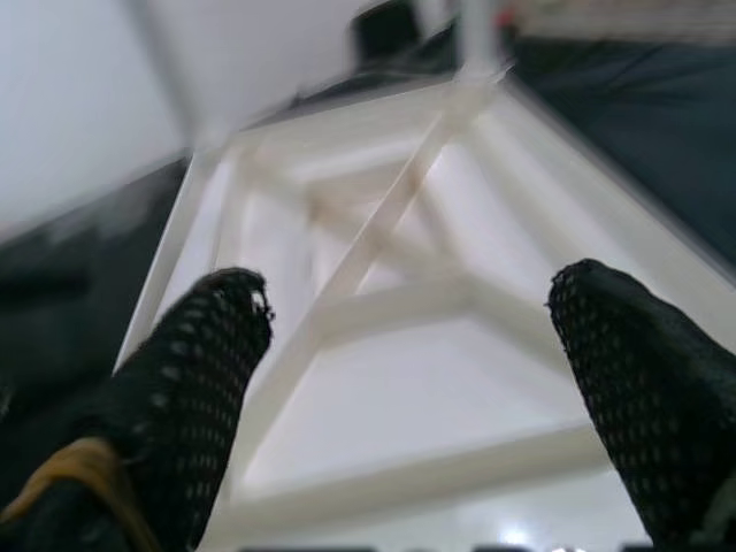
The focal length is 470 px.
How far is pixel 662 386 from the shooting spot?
64 mm

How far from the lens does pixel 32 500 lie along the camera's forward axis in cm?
5.5

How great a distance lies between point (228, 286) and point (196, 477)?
34 mm

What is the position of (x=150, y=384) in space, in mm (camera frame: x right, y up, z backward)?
(-29, -16, -61)

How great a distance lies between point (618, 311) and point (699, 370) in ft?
0.052

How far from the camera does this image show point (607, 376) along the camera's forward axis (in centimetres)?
7.6

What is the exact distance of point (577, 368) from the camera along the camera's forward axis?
0.086 meters

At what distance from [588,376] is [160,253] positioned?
0.305 meters

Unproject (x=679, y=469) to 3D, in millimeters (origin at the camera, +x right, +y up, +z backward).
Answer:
(41, -27, -61)

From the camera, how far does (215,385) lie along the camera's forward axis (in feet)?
0.236

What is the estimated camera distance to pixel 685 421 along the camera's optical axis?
0.198ft

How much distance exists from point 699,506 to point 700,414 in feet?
0.039

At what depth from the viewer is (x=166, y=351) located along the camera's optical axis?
6.6cm

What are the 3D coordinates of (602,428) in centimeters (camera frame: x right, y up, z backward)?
(4.0, -2.7, -7.8)

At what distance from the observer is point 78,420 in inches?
2.38

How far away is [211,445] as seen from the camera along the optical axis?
68mm
